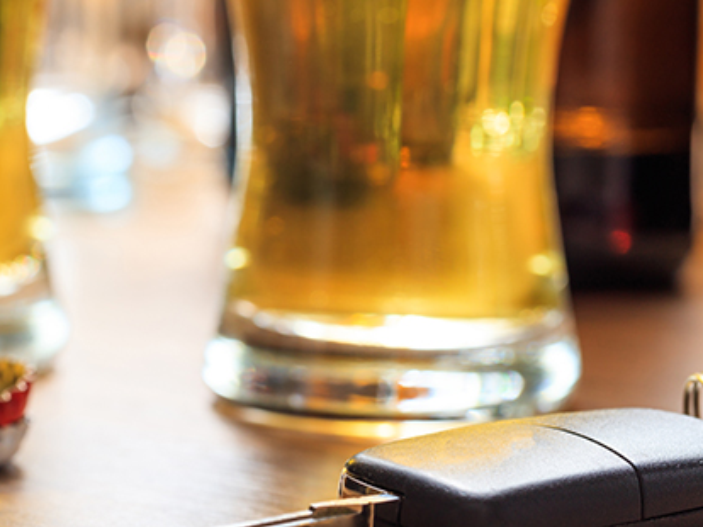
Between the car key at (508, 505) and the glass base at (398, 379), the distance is 10.9 cm.
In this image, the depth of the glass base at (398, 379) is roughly 42.4 cm.
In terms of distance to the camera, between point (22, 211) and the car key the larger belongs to point (22, 211).
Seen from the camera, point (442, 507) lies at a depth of 31.9 cm.
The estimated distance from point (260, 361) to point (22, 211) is 7.6 cm.
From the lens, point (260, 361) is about 43.9 cm away.
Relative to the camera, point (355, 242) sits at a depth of 42.5 cm.
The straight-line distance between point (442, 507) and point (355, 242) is 11.4 cm.
